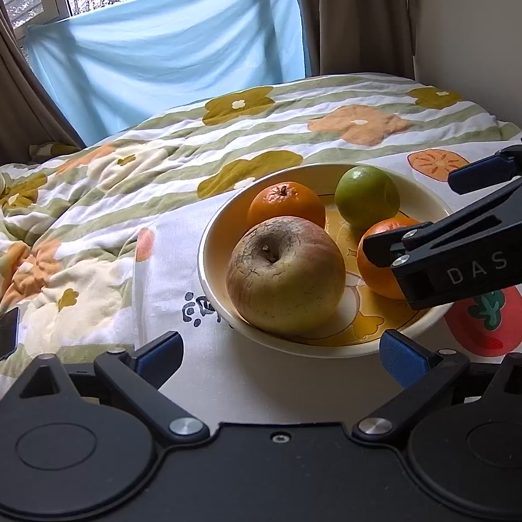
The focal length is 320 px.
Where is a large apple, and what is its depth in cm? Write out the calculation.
Pixel: (287, 270)
Opposite edges: (268, 332), (305, 220)
Size in pixels = sqrt((305 - 268)**2 + (332 - 220)**2) = 118 px
True size ~ 6.8 cm
Depth = focal length * true size / size in pixels = 320 * 6.8 / 118 = 18.4 cm
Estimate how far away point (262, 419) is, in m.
0.175
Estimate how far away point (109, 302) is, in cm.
51.3
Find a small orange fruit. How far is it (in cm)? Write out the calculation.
Pixel: (282, 198)
Opposite edges: (250, 203), (323, 205)
Size in pixels = sqrt((323 - 250)**2 + (205 - 203)**2) = 73 px
True size ~ 5.6 cm
Depth = focal length * true size / size in pixels = 320 * 5.6 / 73 = 24.5 cm
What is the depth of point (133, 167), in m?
0.851
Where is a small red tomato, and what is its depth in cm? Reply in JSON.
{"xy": [490, 323], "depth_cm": 19.3}
